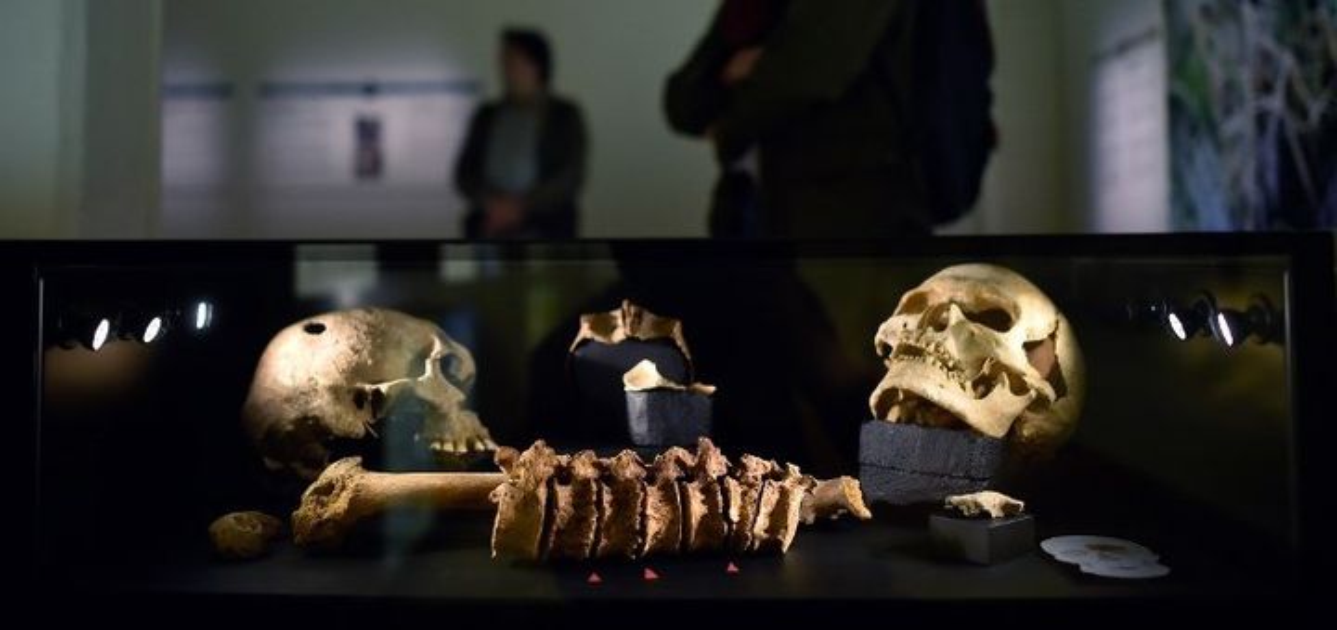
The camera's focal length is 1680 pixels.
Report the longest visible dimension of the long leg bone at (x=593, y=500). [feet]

1.3 feet

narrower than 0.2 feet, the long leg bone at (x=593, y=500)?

No

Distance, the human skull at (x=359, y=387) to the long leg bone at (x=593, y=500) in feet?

0.9 feet

